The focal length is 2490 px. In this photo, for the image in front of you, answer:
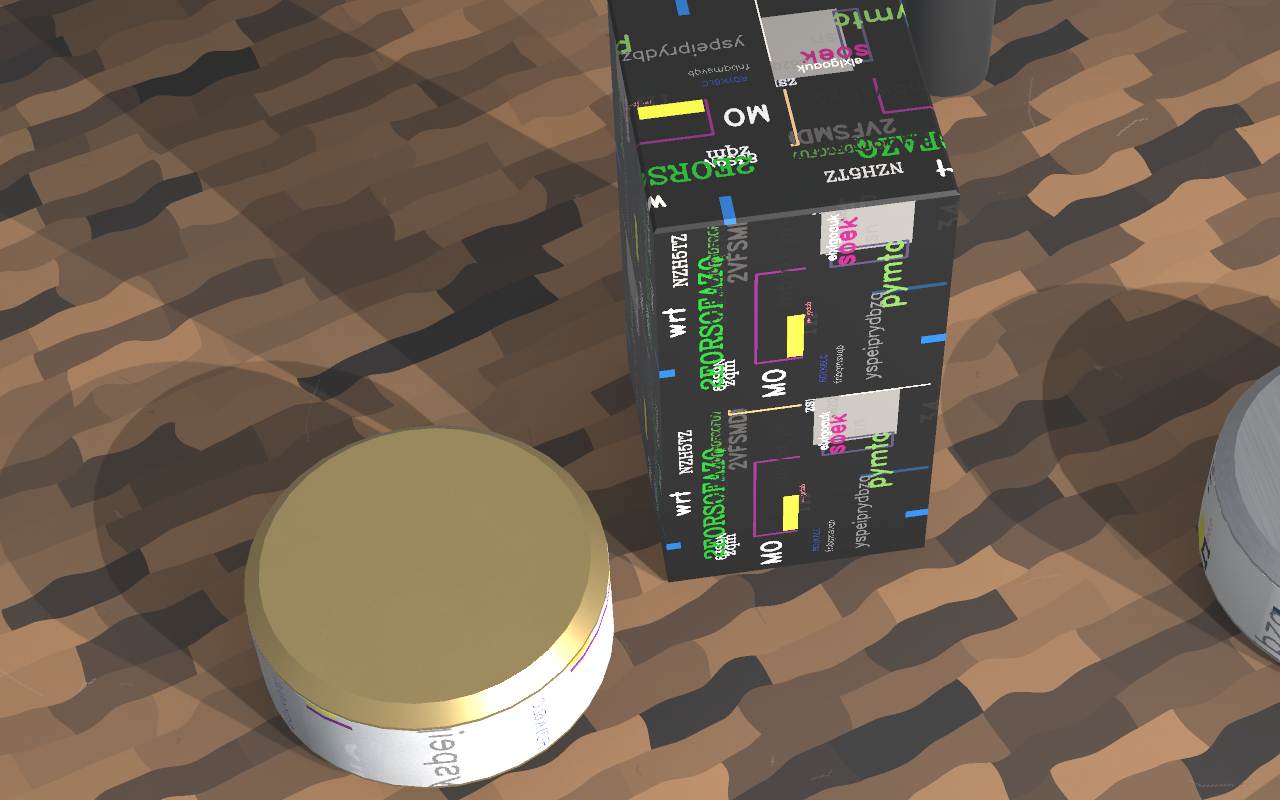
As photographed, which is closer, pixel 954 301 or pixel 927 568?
pixel 927 568

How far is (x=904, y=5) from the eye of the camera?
0.69 m

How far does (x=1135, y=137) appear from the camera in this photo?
699 millimetres

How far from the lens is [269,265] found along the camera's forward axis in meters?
0.68

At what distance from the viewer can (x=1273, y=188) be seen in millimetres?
685

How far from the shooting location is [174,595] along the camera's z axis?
614mm

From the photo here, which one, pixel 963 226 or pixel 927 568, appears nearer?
pixel 927 568

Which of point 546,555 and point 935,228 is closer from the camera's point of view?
point 935,228

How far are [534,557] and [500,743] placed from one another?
0.04 metres

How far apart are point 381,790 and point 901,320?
16.3cm

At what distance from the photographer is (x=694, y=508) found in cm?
58.8

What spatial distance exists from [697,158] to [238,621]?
0.575 ft

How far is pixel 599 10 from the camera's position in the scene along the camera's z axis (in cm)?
73.8

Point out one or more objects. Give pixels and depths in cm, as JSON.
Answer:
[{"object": "can", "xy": [431, 605], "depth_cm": 56.8}]

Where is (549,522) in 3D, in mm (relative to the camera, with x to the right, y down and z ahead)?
(-21, 29, 581)

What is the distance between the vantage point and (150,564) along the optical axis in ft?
2.03

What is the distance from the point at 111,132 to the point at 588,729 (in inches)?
9.58

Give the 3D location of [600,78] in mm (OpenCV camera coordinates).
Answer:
(-11, -93, 720)
